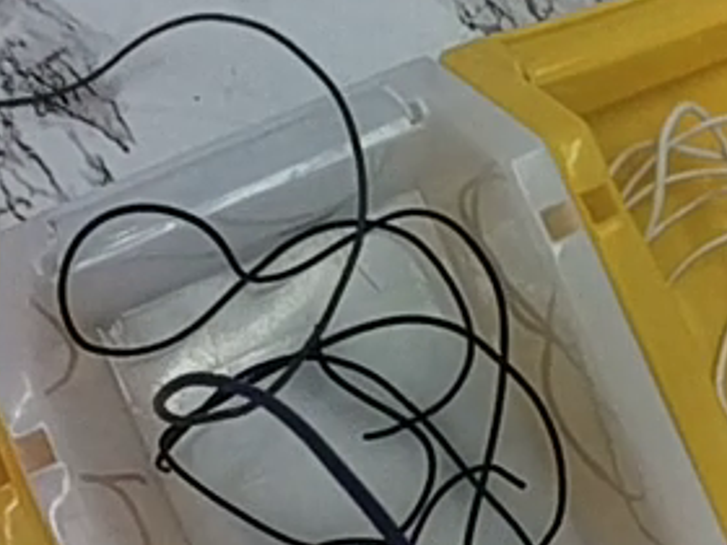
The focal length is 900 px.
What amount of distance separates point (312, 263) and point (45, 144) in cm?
8.6

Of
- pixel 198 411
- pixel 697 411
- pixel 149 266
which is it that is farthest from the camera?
pixel 198 411

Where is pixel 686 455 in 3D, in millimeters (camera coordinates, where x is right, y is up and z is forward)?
(64, -37, 168)

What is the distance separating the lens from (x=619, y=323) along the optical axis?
0.560ft

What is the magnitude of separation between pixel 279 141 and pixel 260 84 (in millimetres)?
48

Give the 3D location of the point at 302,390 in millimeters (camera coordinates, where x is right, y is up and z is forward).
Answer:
(-17, -31, 238)

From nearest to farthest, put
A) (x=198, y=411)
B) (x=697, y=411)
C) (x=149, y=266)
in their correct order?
(x=697, y=411), (x=149, y=266), (x=198, y=411)

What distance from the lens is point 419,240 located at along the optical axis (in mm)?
242

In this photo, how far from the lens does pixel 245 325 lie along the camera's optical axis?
24.0 cm

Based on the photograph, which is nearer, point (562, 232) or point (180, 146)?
point (562, 232)

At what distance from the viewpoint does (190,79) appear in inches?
9.95

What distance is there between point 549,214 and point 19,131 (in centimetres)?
15.9

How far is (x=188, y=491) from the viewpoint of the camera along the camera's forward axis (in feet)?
0.763

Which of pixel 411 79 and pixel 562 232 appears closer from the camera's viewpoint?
pixel 562 232

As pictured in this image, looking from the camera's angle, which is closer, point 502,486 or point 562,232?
point 562,232

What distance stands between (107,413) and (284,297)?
0.059 m

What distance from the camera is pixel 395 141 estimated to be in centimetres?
20.8

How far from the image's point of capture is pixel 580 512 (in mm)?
221

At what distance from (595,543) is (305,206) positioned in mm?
114

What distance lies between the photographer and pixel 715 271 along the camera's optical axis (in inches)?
9.87

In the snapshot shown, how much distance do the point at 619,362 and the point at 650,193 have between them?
0.308 ft

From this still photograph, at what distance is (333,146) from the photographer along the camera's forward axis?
208 mm

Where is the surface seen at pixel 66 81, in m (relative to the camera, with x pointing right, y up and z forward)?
(-0.088, 0.055, 0.250)
